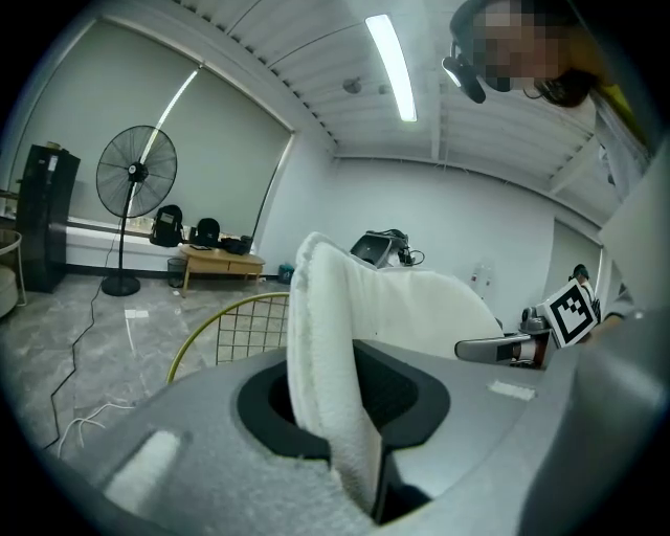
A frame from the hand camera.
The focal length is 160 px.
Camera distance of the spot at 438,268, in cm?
200.1 centimetres

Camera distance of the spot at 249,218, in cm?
214.0 centimetres

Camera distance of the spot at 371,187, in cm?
250.5 centimetres

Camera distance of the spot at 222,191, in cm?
166.2 centimetres

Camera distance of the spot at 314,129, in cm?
211.8 centimetres

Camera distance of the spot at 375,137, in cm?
213.4 centimetres

